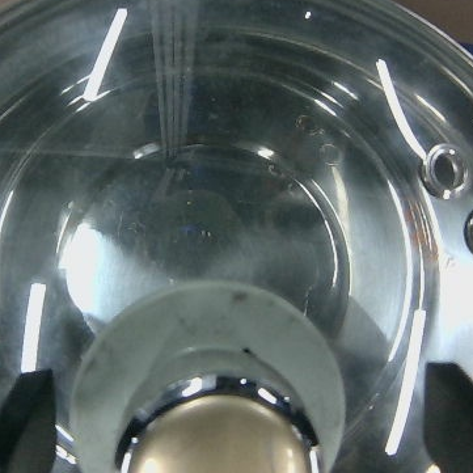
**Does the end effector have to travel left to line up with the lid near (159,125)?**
Yes

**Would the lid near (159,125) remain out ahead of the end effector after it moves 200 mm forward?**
No

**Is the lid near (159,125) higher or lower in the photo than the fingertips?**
Higher

